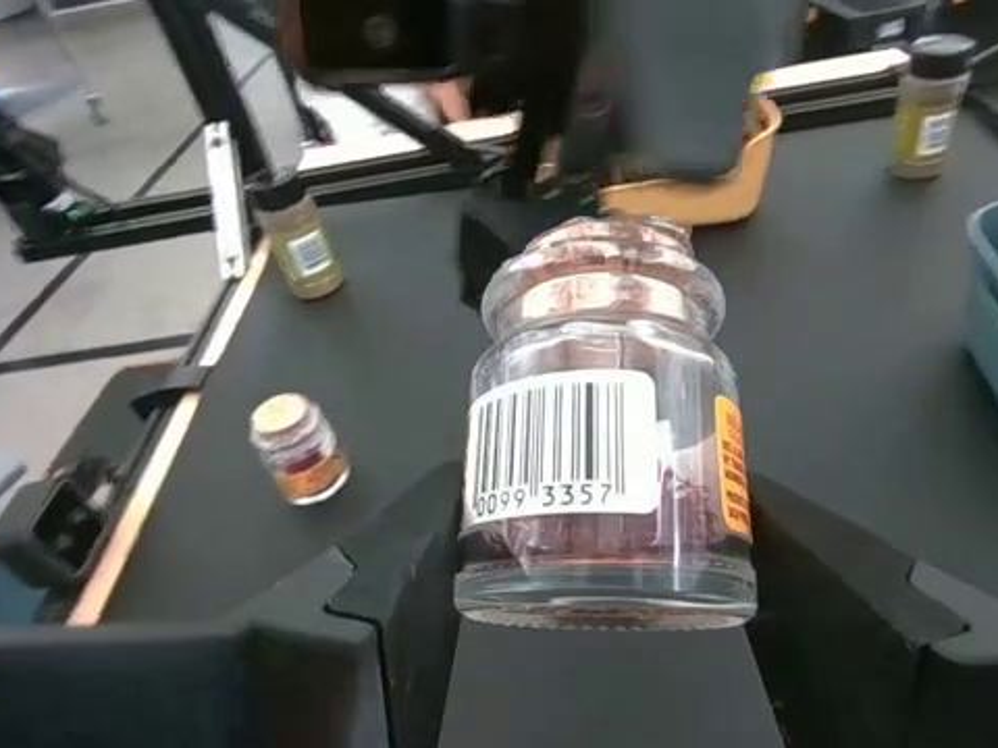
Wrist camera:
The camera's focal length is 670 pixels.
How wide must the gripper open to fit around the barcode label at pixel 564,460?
1.8 cm

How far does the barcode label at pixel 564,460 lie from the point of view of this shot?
8.2 cm

